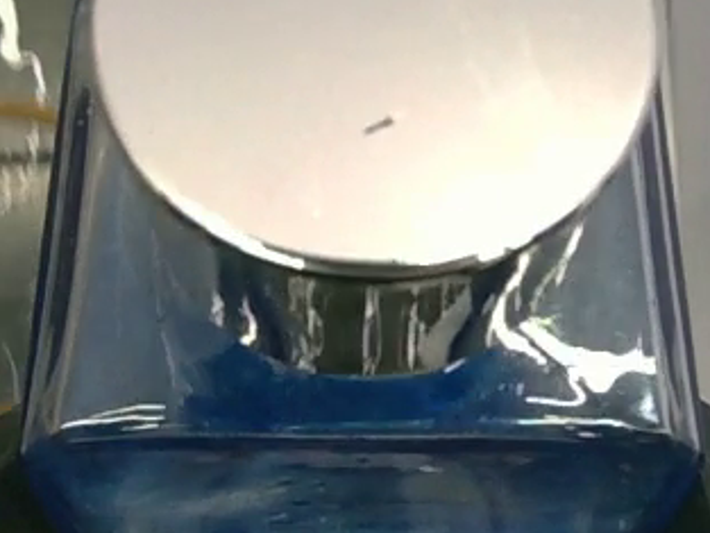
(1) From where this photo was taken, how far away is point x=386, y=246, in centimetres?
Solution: 6.6 cm
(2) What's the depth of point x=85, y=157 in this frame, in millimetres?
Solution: 88 mm
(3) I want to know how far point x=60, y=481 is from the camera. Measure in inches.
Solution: 3.4 in
